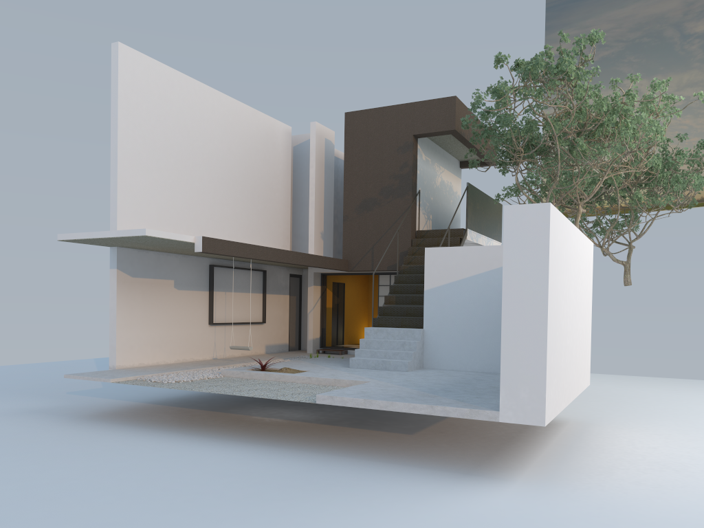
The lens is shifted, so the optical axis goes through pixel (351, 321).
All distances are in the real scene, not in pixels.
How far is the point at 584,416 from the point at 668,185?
8.35m

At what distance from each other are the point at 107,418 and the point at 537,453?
6694 mm

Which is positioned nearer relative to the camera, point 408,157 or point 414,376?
point 414,376

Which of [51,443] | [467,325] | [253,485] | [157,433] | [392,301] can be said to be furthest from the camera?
[392,301]

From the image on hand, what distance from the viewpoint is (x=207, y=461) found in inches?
285

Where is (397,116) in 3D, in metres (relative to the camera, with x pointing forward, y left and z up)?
(13.79, -1.04, 4.65)

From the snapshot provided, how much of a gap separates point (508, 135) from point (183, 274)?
6.88 metres

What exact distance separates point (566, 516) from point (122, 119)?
9695mm

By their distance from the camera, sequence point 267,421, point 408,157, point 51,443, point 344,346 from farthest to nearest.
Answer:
point 344,346
point 408,157
point 267,421
point 51,443

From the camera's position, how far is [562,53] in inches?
386

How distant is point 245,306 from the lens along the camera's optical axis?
14110 millimetres

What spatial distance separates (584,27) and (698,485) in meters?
21.8

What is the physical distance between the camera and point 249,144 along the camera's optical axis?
14.1 metres

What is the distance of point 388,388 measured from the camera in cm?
843

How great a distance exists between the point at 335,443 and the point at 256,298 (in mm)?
6846

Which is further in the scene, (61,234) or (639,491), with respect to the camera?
(61,234)

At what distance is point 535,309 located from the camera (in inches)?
254

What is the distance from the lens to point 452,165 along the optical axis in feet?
53.0

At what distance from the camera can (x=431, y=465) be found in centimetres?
725

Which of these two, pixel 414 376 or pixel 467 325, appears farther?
pixel 467 325

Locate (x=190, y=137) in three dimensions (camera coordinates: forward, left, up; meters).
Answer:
(12.37, 3.30, 3.76)

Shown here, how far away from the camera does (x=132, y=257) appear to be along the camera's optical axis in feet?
36.5

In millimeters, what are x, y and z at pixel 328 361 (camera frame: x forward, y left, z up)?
(12472, 473, -820)
